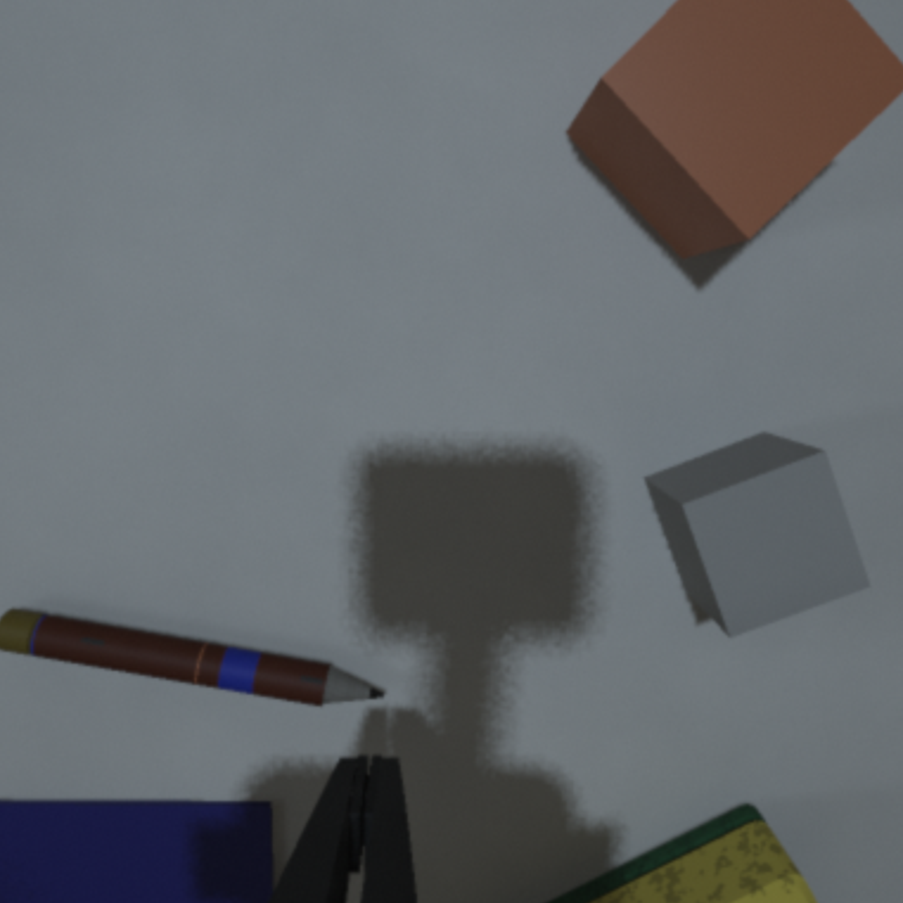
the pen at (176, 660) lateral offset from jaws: left: 4.8 centimetres
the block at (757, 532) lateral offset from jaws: right: 7.7 centimetres
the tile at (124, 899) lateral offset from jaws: left: 6.7 centimetres
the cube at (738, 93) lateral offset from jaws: right: 6.6 centimetres
